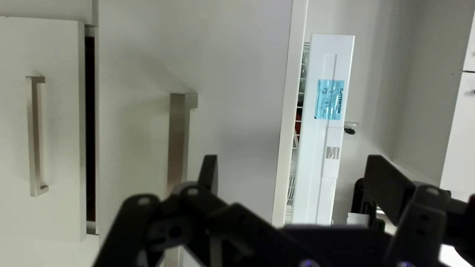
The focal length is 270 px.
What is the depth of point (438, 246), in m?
0.079
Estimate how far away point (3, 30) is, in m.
0.571
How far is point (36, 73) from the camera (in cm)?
57.4
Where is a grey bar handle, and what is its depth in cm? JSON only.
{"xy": [38, 188], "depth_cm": 60.1}
